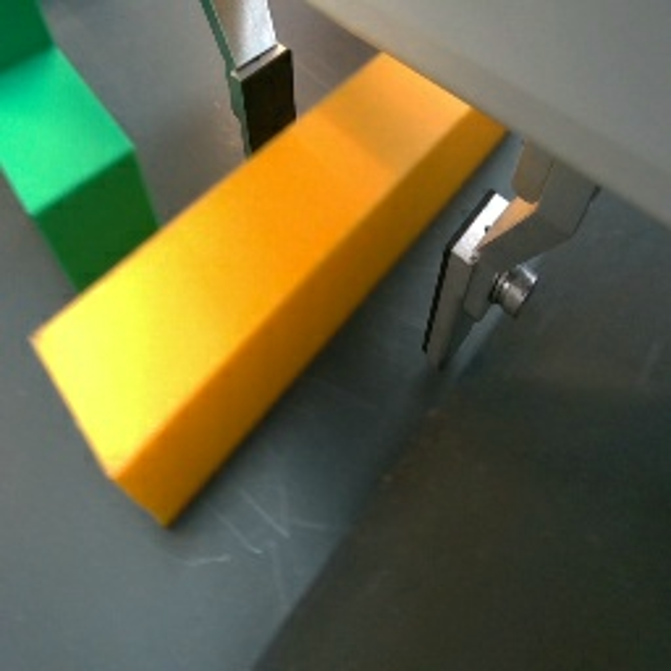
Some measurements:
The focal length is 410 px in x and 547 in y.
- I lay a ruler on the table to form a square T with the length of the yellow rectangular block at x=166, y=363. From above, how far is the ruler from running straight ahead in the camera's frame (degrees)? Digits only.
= 46
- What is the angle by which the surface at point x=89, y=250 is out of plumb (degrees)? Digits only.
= 0
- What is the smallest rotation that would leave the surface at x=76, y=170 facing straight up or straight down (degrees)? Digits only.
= 1
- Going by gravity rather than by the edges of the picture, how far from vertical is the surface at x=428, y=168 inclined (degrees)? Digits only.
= 1
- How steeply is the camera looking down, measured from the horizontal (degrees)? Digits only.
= 58
